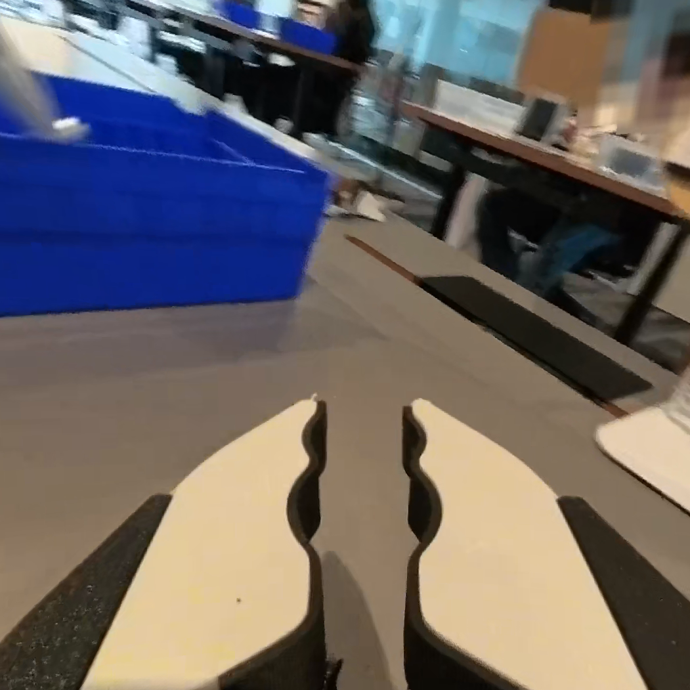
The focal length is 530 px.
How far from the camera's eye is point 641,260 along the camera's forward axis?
7.660 feet

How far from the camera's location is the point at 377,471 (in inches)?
11.22

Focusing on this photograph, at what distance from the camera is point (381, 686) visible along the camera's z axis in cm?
17.2

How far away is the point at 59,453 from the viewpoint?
244 mm

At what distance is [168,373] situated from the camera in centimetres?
32.3

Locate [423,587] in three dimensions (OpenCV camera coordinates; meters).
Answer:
(0.011, 0.035, 0.070)

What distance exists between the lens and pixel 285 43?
3.177 metres

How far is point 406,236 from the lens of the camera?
29.78 inches

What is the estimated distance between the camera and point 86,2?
507.9cm

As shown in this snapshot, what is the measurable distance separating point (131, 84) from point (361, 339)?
2.987 ft

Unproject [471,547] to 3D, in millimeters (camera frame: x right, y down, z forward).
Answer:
(20, 32, 77)

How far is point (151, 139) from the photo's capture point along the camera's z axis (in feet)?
1.706

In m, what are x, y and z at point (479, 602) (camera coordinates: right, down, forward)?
(0.019, 0.036, 0.067)
